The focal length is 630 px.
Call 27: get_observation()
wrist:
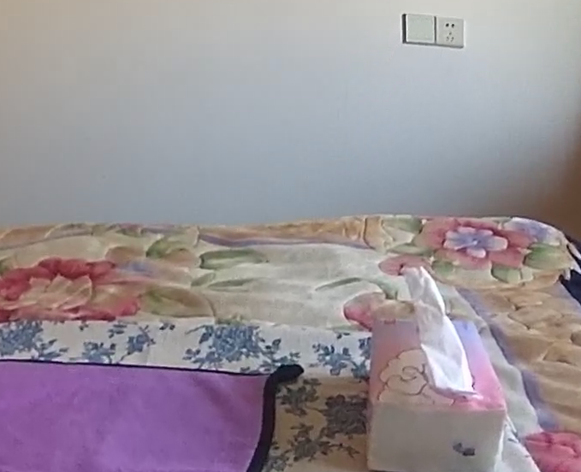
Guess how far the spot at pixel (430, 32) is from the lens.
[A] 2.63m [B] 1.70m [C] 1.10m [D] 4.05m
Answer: [B] 1.70m
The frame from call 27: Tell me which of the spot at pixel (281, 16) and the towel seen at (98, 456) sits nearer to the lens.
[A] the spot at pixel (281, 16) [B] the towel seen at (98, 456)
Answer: [B] the towel seen at (98, 456)
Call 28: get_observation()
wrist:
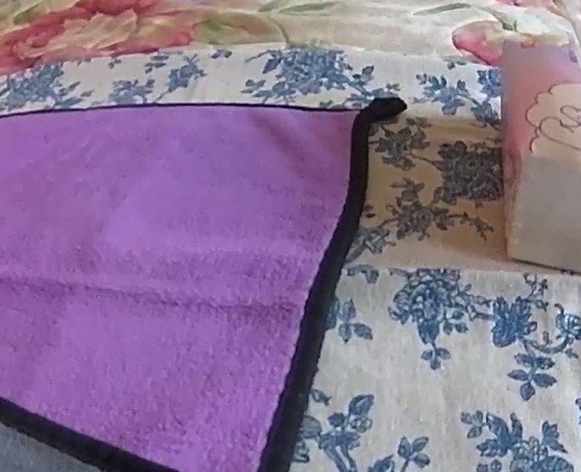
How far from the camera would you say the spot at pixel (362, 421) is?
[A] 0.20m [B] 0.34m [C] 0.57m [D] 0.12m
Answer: [A] 0.20m
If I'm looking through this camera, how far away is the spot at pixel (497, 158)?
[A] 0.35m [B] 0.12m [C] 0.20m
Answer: [A] 0.35m
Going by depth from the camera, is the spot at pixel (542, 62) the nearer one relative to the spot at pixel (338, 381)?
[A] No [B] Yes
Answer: [A] No
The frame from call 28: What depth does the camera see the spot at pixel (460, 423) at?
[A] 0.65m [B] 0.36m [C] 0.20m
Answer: [C] 0.20m
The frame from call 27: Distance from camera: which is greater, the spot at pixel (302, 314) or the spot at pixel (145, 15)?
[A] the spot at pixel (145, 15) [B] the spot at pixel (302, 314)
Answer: [A] the spot at pixel (145, 15)
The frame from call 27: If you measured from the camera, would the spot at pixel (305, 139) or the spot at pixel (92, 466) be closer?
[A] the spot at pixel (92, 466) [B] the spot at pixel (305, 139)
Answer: [A] the spot at pixel (92, 466)
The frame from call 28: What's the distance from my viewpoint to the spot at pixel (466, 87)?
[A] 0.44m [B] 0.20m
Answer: [A] 0.44m
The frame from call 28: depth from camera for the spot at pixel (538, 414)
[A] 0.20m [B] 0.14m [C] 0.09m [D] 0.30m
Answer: [A] 0.20m
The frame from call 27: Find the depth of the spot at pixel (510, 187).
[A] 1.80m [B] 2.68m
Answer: [A] 1.80m
